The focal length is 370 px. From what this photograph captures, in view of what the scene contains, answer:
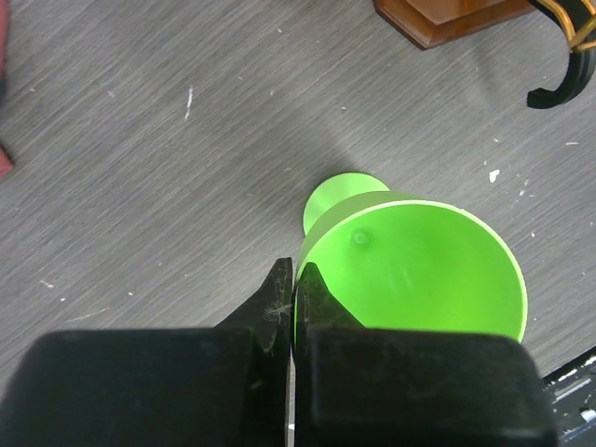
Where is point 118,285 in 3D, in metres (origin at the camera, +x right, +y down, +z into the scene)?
(-0.147, 0.049, 0.297)

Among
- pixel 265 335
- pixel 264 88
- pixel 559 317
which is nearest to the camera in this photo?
pixel 265 335

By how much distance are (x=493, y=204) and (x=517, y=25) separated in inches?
5.19

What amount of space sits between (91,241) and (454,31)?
31.3 cm

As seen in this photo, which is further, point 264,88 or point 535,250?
point 535,250

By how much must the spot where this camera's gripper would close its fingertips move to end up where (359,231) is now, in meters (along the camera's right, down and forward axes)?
(0.034, -0.014, 0.037)

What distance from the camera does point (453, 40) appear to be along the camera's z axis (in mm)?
263

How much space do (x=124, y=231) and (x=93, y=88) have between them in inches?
4.24

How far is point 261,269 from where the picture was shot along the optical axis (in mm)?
298

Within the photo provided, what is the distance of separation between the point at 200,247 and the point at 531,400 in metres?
0.279

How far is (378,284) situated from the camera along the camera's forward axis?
17.7 centimetres

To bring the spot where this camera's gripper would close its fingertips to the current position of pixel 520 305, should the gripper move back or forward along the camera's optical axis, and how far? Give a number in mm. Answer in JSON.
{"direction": "back", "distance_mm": 33}

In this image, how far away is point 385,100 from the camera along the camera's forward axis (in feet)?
0.888

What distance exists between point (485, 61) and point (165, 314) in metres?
0.319

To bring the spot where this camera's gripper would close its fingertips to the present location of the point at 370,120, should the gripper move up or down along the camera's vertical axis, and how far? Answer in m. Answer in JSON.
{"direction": "up", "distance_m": 0.095}

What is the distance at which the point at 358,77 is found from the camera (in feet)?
0.874

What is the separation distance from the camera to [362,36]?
26.0 centimetres

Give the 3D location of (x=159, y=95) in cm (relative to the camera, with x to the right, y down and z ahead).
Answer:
(-10.1, -9.4, 26.4)

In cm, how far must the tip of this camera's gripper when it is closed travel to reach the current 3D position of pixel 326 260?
3.1

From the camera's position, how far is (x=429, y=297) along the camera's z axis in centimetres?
15.8

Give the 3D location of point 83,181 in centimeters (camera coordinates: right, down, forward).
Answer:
(-16.4, -3.4, 27.6)

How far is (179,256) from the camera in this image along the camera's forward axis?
0.293m

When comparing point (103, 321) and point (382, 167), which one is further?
point (103, 321)

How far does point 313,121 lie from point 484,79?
0.132 meters

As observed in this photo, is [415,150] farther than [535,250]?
No

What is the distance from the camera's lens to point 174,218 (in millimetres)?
286

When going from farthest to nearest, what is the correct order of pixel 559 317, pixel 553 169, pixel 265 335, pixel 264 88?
pixel 559 317 → pixel 553 169 → pixel 264 88 → pixel 265 335
